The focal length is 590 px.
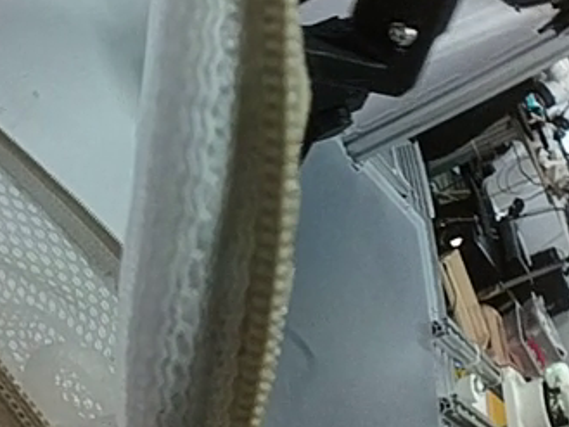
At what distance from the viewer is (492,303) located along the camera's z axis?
275.1 cm

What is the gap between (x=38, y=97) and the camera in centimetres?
37.8

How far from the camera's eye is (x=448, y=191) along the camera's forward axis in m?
3.062

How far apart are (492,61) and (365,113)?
0.181m

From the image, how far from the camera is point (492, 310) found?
2692 mm

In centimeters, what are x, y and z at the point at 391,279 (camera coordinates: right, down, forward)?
(14.3, 8.9, 78.2)

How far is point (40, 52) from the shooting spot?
0.393 metres

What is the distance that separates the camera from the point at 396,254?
83.4 cm

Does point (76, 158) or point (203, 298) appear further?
point (76, 158)

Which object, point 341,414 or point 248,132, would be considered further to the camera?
point 341,414

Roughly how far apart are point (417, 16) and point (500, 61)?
1.991 feet

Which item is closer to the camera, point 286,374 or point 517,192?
point 286,374

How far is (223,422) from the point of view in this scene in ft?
0.241

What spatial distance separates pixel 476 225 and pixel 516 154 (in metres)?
0.636

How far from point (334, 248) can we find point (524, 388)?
0.557 metres

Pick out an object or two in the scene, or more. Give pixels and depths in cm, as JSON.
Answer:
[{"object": "zip tape", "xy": [262, 152], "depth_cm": 4.9}]

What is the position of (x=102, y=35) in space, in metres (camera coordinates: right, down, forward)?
(-0.151, -0.148, 0.463)

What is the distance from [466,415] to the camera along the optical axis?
0.789 m
